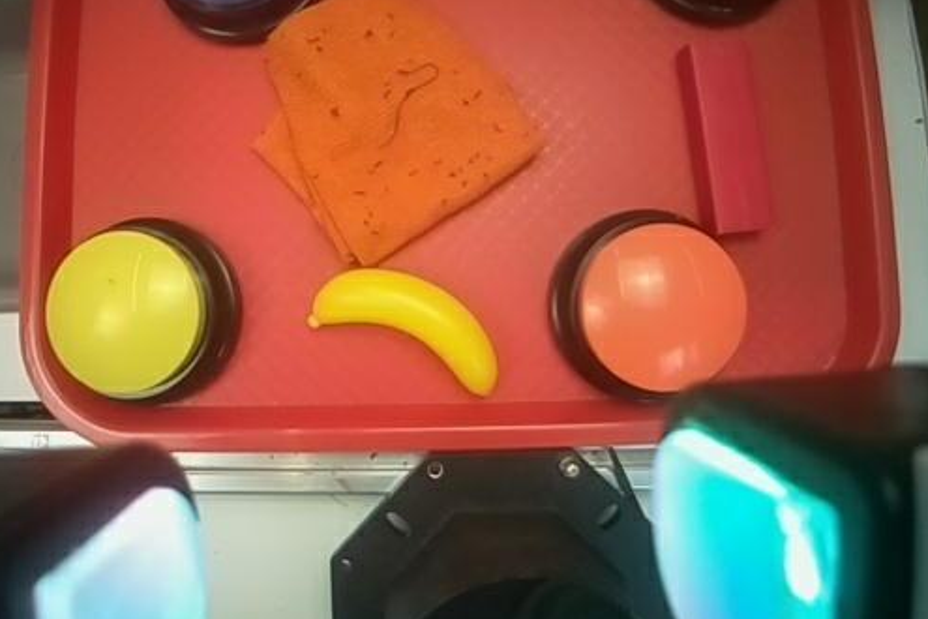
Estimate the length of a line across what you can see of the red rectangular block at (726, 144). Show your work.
Real size ≈ 9.4 cm
Endpoints: (709, 42), (741, 232)
Size in the image = sqrt((741 - 709)^2 + (232 - 42)^2) = 193 px
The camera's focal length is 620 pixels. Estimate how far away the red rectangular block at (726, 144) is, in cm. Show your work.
Depth = focal length * real size / size in the image = 620 * 9.4 / 193 = 30.2 cm
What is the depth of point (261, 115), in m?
0.302
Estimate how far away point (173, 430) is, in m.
0.273
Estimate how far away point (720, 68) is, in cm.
29.5
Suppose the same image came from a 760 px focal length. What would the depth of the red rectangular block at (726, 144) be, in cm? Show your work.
Depth = focal length * real size / size in the image = 760 * 9.4 / 193 = 37.0 cm
